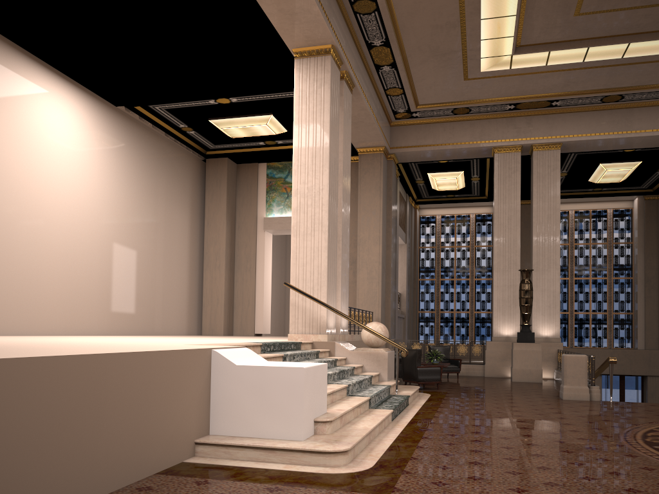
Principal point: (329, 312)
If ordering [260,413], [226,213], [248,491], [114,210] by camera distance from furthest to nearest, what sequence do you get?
1. [226,213]
2. [114,210]
3. [260,413]
4. [248,491]

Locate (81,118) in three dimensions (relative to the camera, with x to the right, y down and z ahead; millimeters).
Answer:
(-5328, -4169, 12177)

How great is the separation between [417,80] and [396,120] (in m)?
2.42

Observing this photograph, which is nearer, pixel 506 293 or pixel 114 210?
pixel 114 210

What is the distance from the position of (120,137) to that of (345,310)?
22.9ft

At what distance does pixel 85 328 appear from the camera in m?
12.4

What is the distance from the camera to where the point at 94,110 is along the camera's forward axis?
1260 cm

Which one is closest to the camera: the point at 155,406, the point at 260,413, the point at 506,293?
the point at 155,406

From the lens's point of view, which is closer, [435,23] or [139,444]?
[139,444]

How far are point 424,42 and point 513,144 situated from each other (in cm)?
473

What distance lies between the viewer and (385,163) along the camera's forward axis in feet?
53.6

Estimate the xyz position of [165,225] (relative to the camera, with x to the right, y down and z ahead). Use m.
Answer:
(-4.47, -2.36, 15.43)

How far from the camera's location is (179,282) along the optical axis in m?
16.2

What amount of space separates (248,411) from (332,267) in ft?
18.3

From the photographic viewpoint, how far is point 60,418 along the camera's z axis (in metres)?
3.45

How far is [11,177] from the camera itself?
10.4 m

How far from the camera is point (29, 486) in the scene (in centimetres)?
322

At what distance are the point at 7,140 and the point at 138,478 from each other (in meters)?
8.65

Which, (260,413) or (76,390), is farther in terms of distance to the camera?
(260,413)

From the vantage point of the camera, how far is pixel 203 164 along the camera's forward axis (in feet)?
57.4

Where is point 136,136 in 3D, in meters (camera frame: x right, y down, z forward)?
(-4.81, -4.38, 14.11)

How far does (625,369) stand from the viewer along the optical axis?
20477 mm

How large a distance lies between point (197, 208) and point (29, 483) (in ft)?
48.3
